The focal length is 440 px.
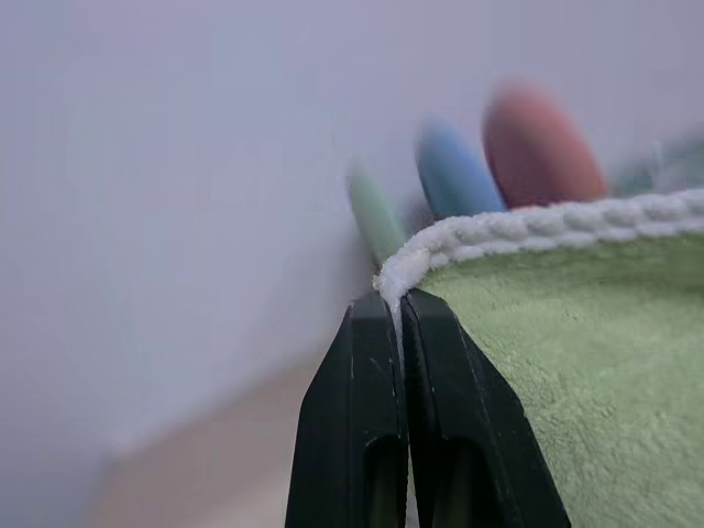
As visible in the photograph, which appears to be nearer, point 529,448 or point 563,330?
point 529,448

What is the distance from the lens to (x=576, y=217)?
0.326 feet

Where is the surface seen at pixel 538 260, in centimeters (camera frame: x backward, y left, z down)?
(-10.2, -4.4, -0.1)

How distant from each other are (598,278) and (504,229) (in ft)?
0.091

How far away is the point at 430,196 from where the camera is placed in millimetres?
407

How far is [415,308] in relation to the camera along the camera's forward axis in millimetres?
83

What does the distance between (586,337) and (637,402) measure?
0.019 meters

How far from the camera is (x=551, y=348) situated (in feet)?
0.320

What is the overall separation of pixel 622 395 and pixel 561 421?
15mm

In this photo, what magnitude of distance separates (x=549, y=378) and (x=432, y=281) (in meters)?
0.033

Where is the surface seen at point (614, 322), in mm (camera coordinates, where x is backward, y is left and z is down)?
(-103, -63, 14)

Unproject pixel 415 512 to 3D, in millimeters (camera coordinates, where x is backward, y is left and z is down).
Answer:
(-70, -10, 40)

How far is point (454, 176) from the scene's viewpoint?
0.363 meters

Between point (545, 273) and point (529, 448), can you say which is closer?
point (529, 448)

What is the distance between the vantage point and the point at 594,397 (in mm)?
85

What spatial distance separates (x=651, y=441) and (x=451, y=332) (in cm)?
4.1

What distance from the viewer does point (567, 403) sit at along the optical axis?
0.085 meters

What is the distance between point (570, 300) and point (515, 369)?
0.026m

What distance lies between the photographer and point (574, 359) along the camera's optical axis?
0.312 feet

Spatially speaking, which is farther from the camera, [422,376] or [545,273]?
[545,273]

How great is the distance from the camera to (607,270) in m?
0.104
